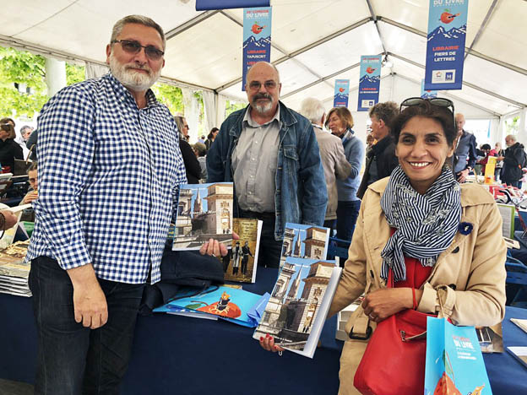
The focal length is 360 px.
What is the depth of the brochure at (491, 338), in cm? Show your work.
Edges: (499, 323), (499, 353)
Actual size ≈ 10.7 cm
Apparent size = 353 - 323 = 30 px
Distance = focal length · actual size / apparent size = 360 · 10.7 / 30 = 128.4 cm
